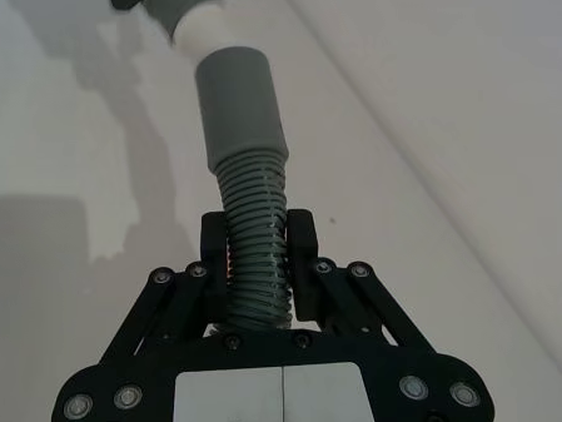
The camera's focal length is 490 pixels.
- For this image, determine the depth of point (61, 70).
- 328 millimeters
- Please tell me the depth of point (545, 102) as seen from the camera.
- 449 millimeters
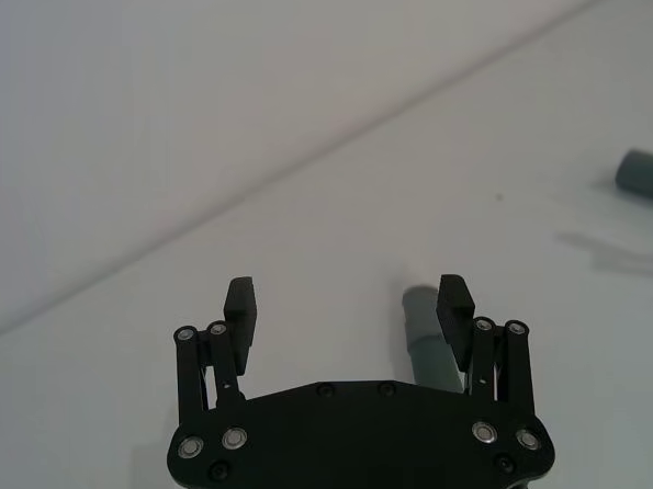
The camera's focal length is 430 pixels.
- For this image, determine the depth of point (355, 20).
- 401 millimeters
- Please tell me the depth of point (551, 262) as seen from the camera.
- 297 millimeters
